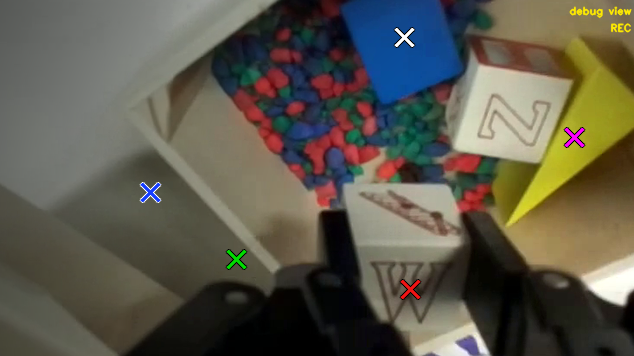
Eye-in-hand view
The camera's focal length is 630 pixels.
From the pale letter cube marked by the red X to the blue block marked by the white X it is 8.2 cm.
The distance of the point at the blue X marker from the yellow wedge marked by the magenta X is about 16.7 cm.
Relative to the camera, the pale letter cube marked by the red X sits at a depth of 16.7 cm.
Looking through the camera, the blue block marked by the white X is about 20.3 cm away.
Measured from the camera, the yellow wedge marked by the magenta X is 20.8 cm away.
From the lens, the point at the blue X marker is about 27.0 cm away.
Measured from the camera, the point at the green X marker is 28.7 cm away.
